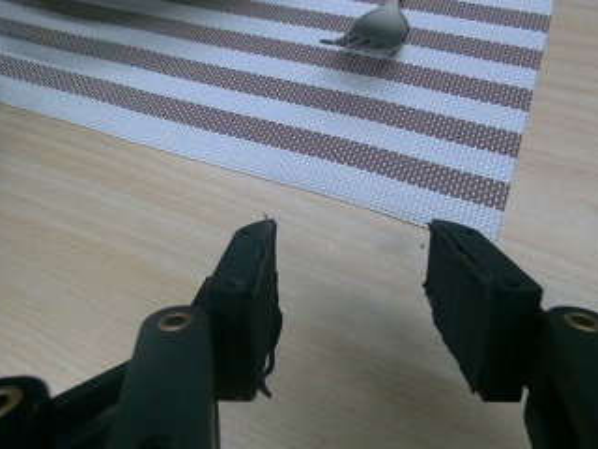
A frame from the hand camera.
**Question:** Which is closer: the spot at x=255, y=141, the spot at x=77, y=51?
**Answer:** the spot at x=255, y=141

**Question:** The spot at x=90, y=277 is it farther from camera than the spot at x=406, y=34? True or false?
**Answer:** false

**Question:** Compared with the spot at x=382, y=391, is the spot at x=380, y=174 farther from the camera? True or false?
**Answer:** true

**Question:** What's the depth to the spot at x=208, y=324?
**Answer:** 6.7 cm

